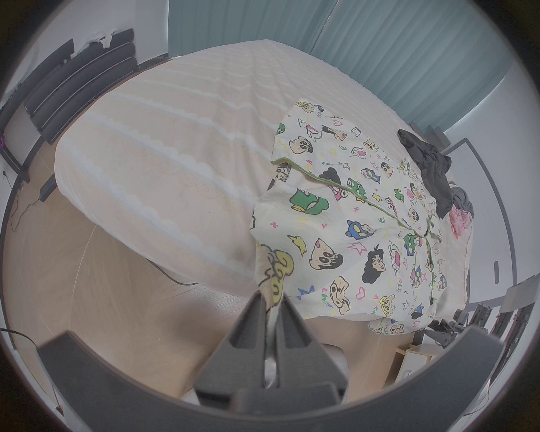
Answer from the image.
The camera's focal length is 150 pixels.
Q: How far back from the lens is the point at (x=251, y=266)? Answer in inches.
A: The camera is 6.2 in from the point at (x=251, y=266).
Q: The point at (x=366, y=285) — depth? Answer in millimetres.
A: Estimated at 179 mm.
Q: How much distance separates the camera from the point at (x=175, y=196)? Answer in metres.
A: The depth is 0.147 m.
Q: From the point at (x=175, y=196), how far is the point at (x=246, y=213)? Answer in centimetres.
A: The distance is about 8.4 cm.
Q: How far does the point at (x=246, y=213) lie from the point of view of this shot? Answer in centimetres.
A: I'd say 16.2 cm.
